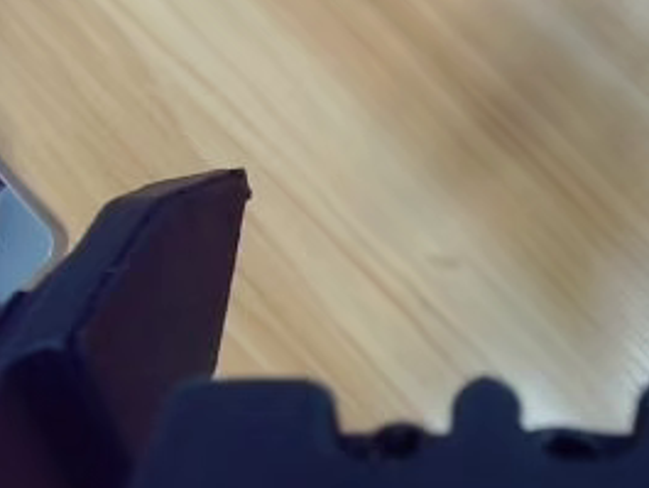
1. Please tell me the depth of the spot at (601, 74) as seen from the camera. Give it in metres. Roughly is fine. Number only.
0.28
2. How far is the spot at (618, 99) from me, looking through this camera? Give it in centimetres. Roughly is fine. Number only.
28
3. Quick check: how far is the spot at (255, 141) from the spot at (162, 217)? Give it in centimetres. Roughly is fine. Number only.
24
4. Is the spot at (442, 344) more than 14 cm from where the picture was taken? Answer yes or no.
Yes
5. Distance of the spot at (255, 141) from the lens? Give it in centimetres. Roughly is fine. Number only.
34
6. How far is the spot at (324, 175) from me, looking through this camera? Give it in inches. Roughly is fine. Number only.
13
